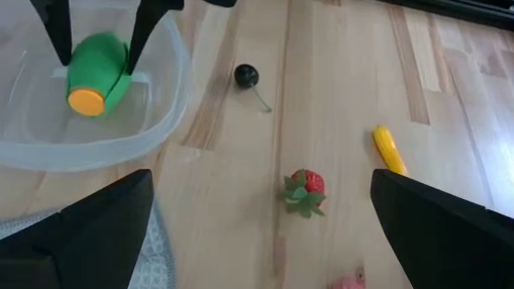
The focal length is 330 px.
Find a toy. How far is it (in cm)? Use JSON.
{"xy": [99, 70], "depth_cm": 25.6}
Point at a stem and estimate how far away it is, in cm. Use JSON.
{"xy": [258, 95], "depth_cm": 33.4}
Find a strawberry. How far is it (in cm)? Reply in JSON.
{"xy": [303, 192], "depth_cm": 25.7}
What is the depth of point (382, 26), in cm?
42.7
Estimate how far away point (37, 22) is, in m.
0.301
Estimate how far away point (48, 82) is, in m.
0.298
